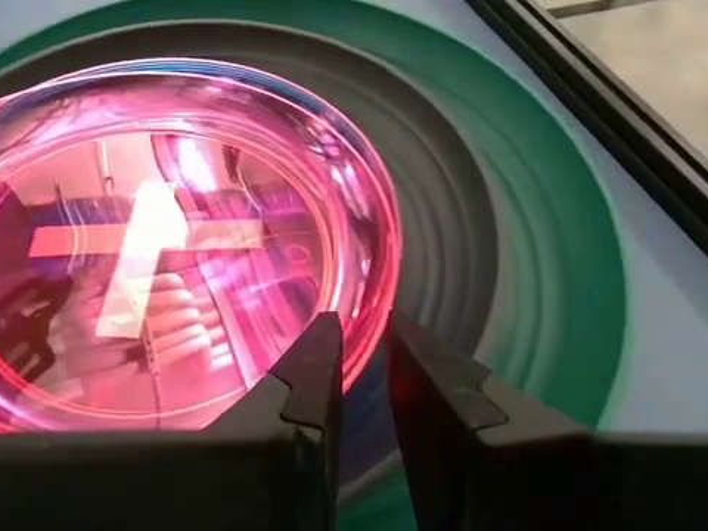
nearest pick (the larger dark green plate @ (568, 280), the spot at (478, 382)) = spot at (478, 382)
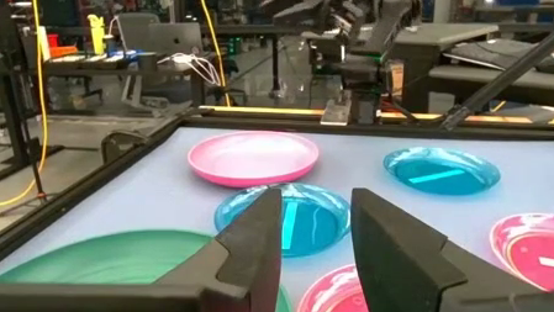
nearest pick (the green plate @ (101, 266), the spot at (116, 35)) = green plate @ (101, 266)
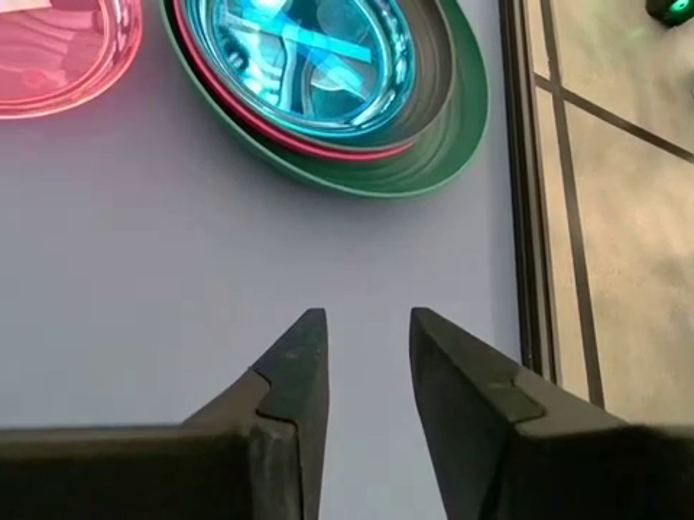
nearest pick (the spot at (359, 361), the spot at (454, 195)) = spot at (359, 361)
